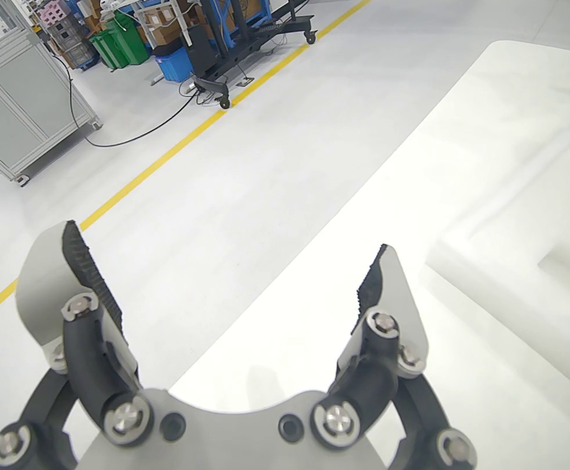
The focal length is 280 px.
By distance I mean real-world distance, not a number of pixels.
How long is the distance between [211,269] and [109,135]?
74.28 inches

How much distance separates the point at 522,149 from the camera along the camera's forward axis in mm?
390

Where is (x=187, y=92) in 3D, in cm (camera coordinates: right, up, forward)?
(-82.7, 123.6, 226.7)

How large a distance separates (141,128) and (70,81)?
2.602 feet

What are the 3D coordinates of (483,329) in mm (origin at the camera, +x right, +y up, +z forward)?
(178, -85, 274)

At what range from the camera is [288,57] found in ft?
7.26

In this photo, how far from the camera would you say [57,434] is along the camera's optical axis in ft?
0.21

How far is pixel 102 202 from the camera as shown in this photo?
1.55 m

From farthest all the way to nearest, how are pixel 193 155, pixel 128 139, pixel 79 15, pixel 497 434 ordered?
pixel 79 15
pixel 128 139
pixel 193 155
pixel 497 434

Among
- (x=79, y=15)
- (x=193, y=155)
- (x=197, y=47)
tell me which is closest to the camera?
(x=193, y=155)

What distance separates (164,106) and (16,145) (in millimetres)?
1258

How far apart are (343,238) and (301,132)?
1.32 m

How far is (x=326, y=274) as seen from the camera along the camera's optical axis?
32.8cm

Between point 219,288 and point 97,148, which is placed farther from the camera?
point 97,148

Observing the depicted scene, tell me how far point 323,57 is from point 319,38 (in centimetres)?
40.5

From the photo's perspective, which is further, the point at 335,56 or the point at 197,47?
the point at 335,56

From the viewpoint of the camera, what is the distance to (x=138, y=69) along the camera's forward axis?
3163 millimetres

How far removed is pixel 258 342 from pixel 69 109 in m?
2.83

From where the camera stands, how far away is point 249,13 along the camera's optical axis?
252.4 centimetres

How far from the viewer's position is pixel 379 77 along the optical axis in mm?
1719

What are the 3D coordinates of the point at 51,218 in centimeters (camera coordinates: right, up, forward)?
(-152.7, 10.9, 156.9)

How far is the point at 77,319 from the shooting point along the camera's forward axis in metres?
0.07

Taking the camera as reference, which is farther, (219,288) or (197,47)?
(197,47)
